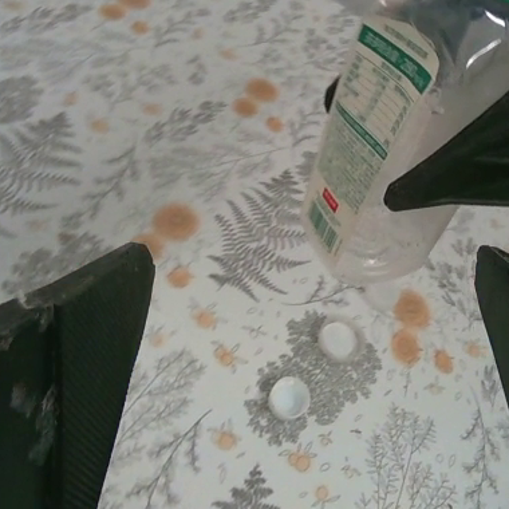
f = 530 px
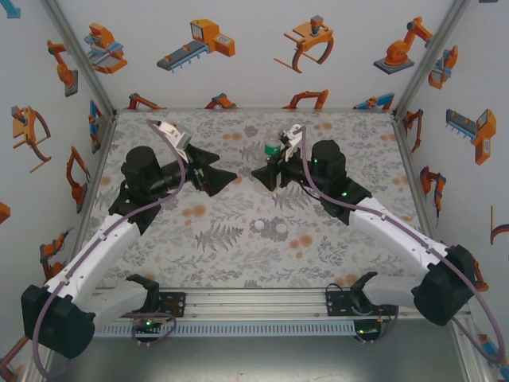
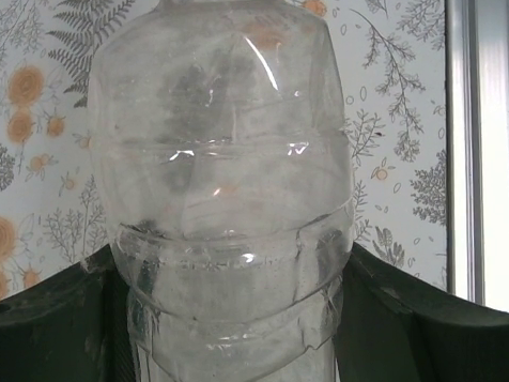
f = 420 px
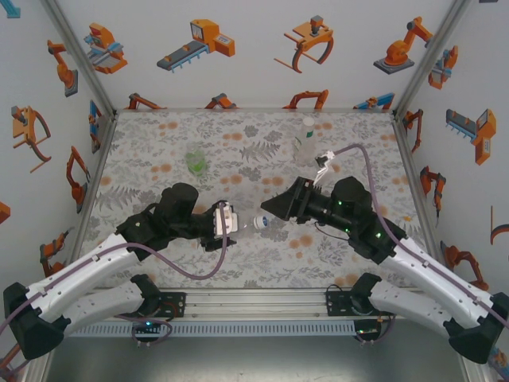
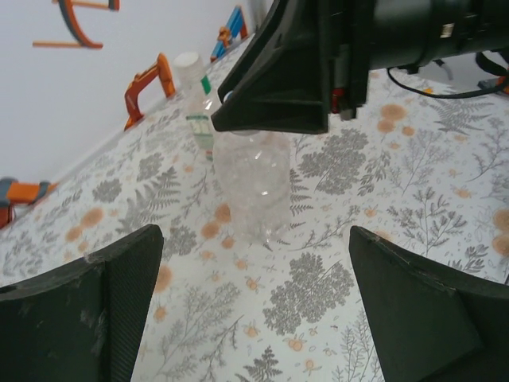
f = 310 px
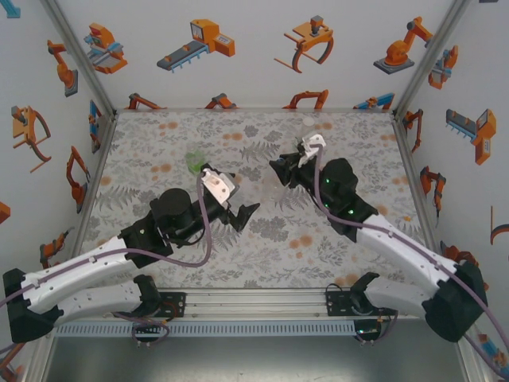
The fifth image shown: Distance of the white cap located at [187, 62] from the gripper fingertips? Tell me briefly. Something like 14.0 in.
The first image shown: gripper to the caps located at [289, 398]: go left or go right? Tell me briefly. Left, that's it.
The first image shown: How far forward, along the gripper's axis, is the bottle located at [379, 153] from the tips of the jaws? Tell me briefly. The bottle located at [379, 153]: 2.6 in.
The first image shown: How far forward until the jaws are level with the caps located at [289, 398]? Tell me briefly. Estimated 2.3 in.
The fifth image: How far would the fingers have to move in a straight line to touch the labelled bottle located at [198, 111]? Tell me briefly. Around 14.8 in to the labelled bottle located at [198, 111].
